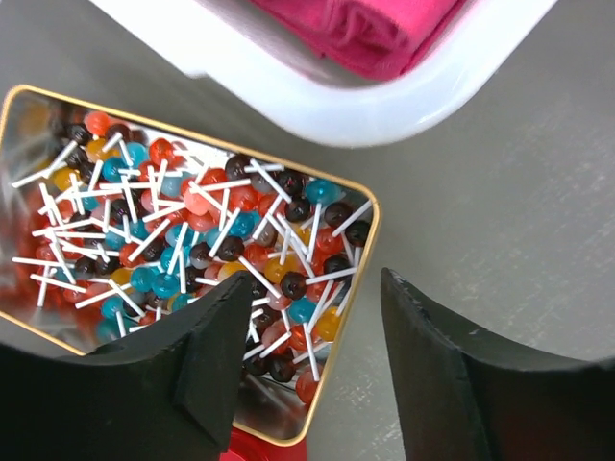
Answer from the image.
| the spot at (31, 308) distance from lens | 0.207 meters |
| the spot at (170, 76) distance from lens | 0.218 meters |
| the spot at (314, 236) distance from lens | 0.186 meters |
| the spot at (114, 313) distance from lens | 0.213 meters |
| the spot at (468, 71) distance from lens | 0.087 meters |
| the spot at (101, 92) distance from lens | 0.229 meters |
